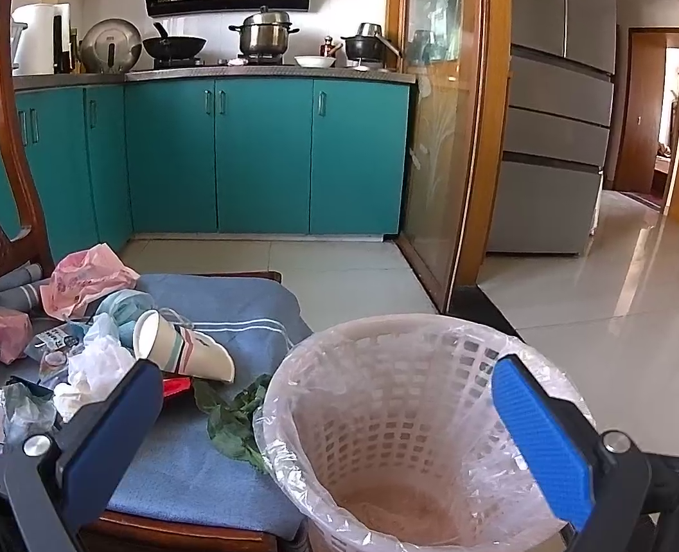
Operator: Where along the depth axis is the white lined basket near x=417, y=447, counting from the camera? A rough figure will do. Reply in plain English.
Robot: It's roughly 0.46 metres from the lens.
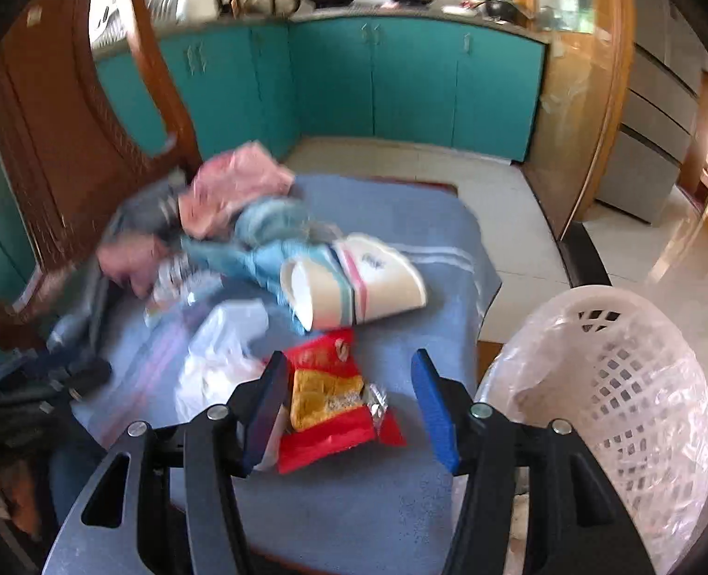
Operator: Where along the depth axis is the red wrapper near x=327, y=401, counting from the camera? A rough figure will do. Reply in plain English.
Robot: It's roughly 0.14 metres from the lens.
